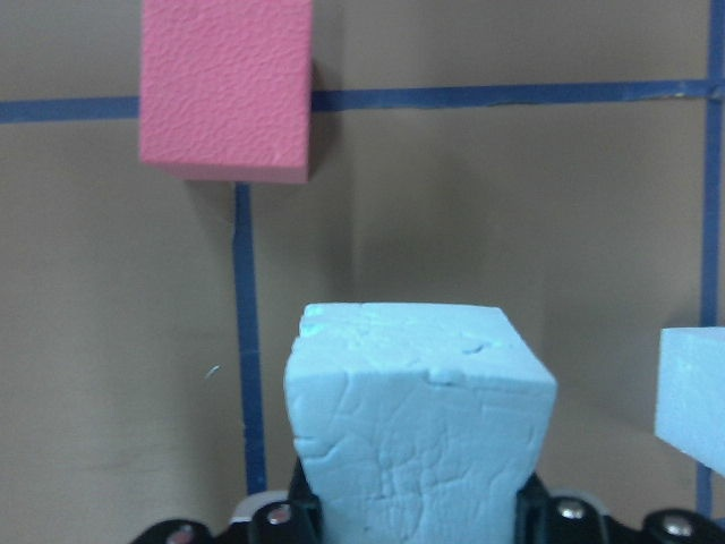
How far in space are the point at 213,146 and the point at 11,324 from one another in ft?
0.459

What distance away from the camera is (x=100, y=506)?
256 millimetres

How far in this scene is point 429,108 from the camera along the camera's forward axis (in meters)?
0.260

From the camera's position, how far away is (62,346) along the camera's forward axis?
0.249 meters

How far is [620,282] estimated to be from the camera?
0.276 m

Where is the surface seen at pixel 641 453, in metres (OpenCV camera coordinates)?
(0.150, 0.098, 0.284)

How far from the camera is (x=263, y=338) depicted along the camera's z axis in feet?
0.849

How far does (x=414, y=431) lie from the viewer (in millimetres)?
118

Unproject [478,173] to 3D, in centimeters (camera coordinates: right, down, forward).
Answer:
(5.7, -5.0, 26.4)

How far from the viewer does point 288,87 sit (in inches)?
7.75

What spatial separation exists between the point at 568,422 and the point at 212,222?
210 mm

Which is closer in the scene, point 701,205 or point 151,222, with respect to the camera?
point 151,222

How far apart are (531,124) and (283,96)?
134 mm

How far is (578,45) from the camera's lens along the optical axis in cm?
26.5

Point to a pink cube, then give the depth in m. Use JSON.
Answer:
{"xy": [228, 84], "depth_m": 0.194}

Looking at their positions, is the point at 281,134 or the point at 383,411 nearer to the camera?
the point at 383,411

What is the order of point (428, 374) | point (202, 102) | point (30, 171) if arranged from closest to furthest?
1. point (428, 374)
2. point (202, 102)
3. point (30, 171)

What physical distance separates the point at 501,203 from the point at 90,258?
202 mm
